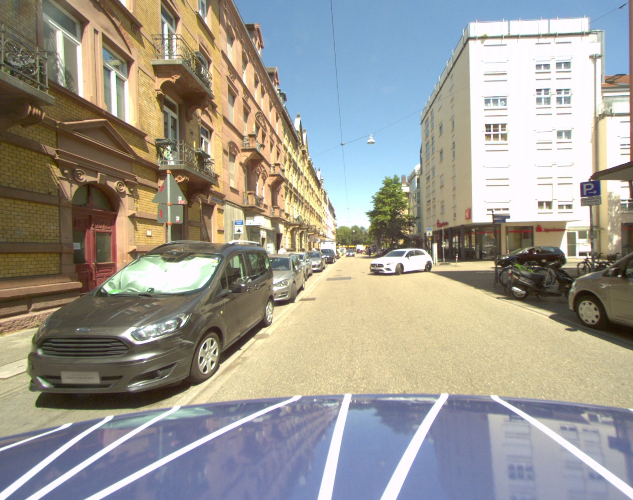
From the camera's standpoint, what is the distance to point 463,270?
17.5 metres

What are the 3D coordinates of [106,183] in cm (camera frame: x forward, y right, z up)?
(851, -561, 180)

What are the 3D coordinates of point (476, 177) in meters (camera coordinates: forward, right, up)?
(20.82, 12.50, 5.64)

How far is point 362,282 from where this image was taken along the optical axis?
44.0 feet

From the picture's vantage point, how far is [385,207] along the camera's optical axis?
41909mm

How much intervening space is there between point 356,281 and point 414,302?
5.80 m

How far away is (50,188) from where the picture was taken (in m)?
7.07

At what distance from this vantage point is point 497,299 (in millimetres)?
8309

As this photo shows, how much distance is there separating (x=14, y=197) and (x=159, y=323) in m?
5.71

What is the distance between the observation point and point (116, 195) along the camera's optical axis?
28.8ft

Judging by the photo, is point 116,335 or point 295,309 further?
point 295,309

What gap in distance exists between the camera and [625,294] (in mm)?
4029

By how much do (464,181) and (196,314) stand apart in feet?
81.9

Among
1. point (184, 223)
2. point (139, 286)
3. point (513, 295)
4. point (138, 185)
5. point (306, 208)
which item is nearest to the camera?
point (139, 286)

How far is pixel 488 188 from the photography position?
20650mm

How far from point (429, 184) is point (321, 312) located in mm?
30765

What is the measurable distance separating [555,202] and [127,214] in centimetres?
2671

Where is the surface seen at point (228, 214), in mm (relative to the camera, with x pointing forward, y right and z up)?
(15832, -4530, 1880)

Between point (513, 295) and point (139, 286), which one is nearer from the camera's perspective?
point (139, 286)

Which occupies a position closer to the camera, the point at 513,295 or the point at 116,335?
the point at 116,335

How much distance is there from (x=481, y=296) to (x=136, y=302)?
923 cm

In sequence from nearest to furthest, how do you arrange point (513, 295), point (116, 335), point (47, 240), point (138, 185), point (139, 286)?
point (116, 335), point (139, 286), point (47, 240), point (513, 295), point (138, 185)

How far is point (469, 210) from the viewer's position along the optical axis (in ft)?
71.5
